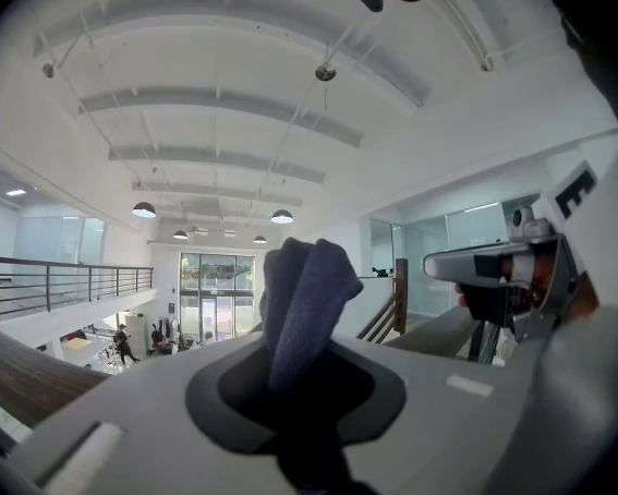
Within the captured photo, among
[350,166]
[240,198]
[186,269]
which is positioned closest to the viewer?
[350,166]

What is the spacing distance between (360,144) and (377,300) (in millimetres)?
2687

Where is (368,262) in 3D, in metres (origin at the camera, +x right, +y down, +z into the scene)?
(1.147, 0.275, 3.089)

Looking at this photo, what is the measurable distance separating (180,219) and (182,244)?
0.962 m

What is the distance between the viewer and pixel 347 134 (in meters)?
2.636

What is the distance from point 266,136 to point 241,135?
44.7 centimetres

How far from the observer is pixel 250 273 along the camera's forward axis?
6.532 metres

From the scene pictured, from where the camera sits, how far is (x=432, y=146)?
163.9 cm

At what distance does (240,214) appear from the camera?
5285mm

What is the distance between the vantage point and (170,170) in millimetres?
2889

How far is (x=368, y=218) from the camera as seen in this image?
10.418 ft

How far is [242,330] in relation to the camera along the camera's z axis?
19.961 feet

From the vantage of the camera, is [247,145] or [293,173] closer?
[247,145]

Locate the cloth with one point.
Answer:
(303, 292)

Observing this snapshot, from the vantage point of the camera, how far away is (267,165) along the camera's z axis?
331.4 cm

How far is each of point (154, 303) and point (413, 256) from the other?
843.4 centimetres

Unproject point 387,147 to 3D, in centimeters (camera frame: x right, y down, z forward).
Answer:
(121.5, -153.0, 224.7)
